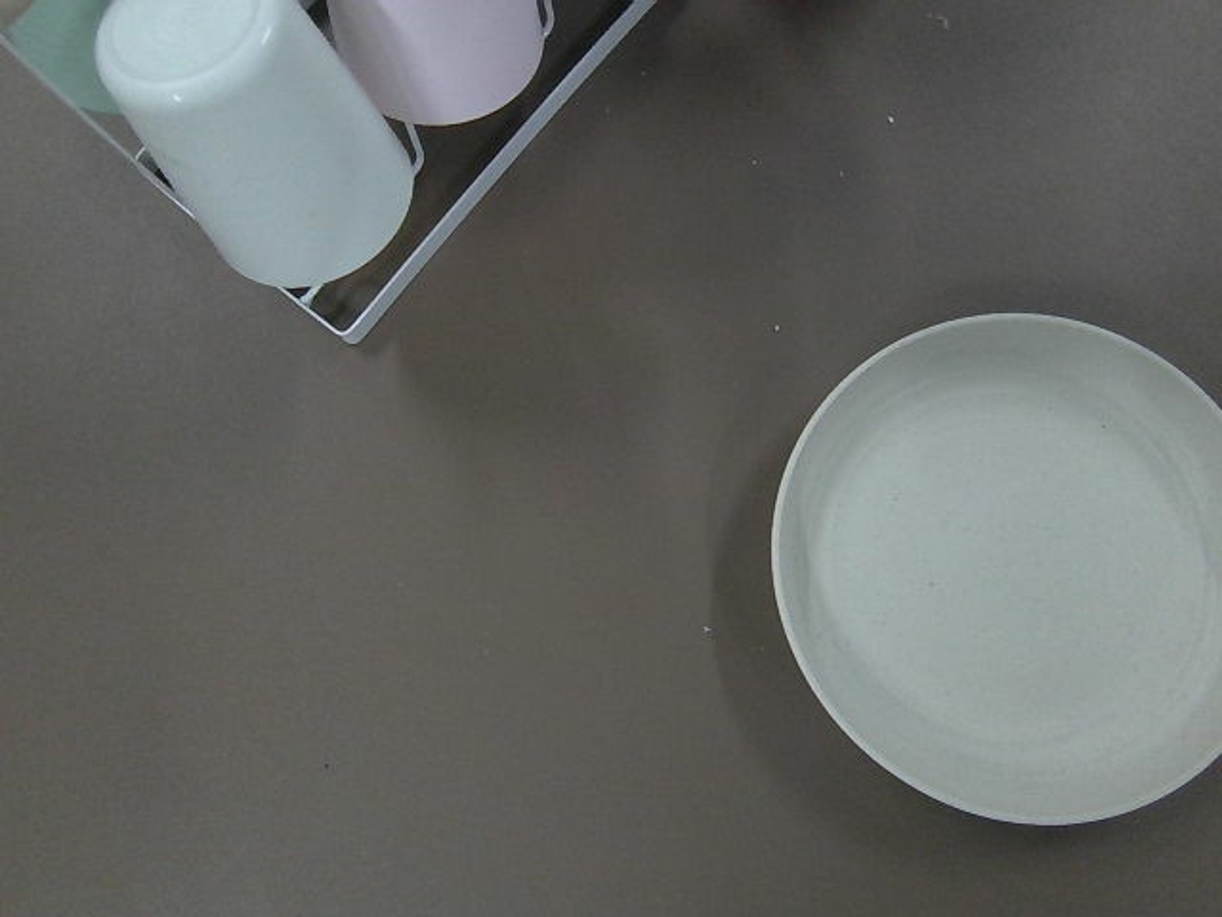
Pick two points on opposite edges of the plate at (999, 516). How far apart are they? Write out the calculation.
Actual size ~ 19.7 cm
Edge pixels: (996, 316), (996, 818)
Size in the image = 818 - 316 = 502 px
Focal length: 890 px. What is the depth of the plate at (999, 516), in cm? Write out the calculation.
Depth = focal length * actual size / size in the image = 890 * 19.7 / 502 = 34.9 cm
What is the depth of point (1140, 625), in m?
0.36
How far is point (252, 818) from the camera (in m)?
0.37
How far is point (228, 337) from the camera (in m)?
0.40
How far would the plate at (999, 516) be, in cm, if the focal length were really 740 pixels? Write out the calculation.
Depth = focal length * actual size / size in the image = 740 * 19.7 / 502 = 29.0 cm
